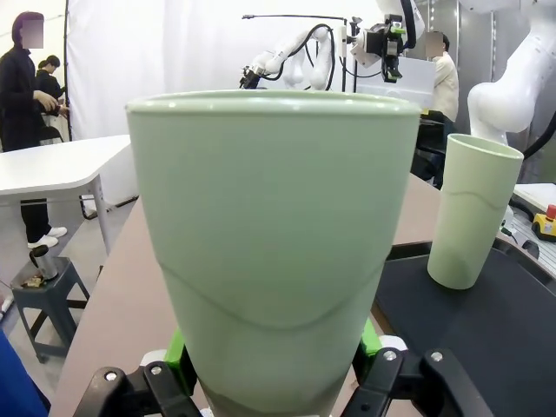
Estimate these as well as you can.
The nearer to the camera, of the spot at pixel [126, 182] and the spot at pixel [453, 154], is the spot at pixel [453, 154].
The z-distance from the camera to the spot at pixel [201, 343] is 8.0 cm.
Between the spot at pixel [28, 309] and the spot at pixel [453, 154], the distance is 178.0 cm.
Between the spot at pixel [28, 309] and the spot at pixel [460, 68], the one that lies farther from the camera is the spot at pixel [460, 68].
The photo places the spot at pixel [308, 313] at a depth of 6.9 cm.
